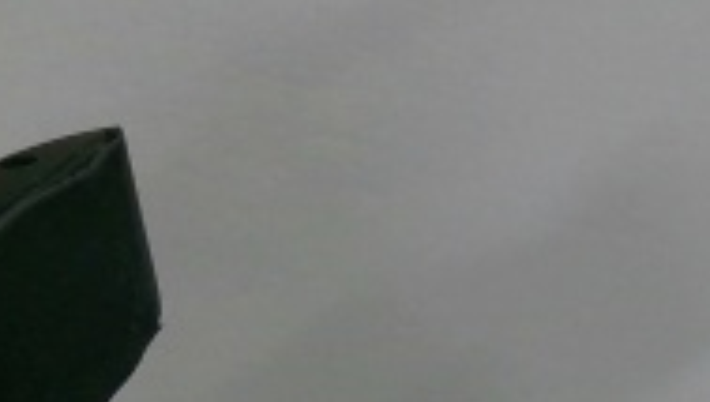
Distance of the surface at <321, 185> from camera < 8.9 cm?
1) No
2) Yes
1
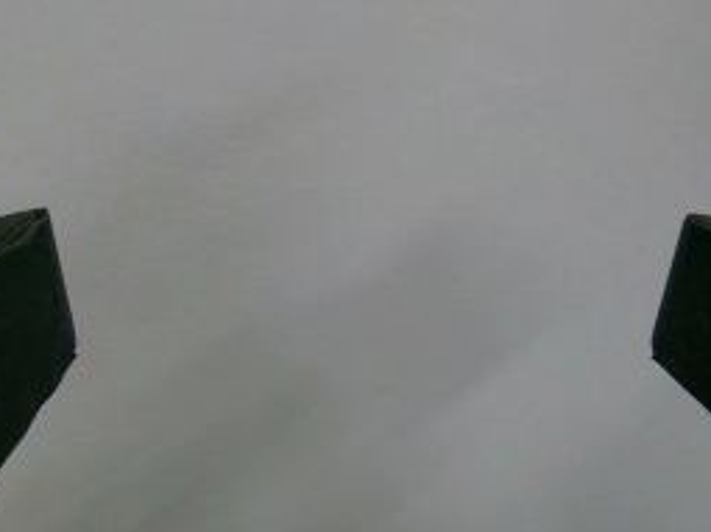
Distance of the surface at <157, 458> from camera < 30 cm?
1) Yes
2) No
1
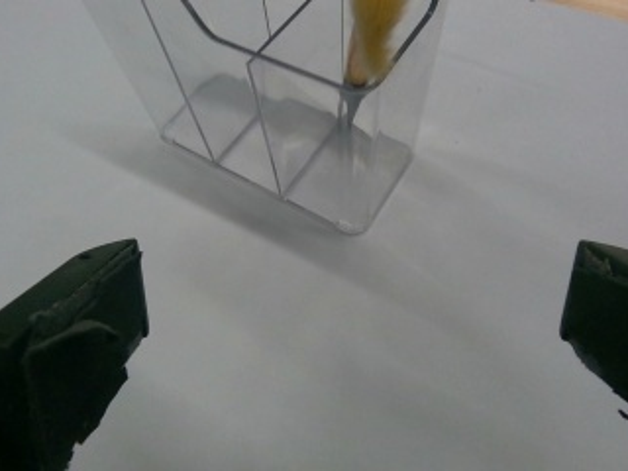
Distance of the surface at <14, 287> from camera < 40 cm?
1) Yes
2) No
1
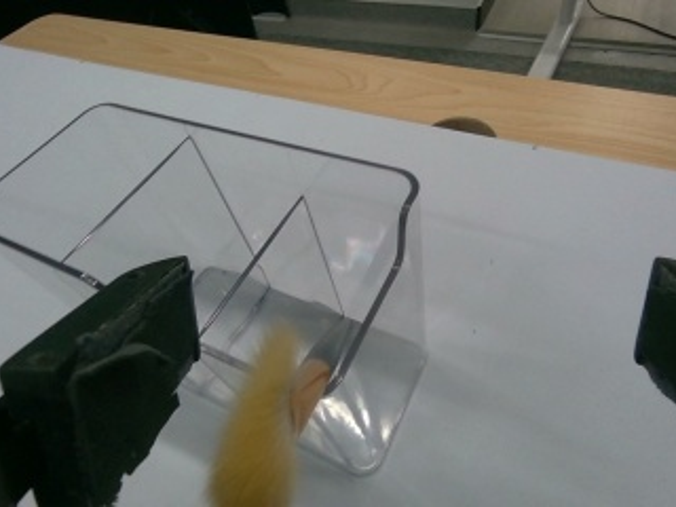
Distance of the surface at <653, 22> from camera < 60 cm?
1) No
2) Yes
1
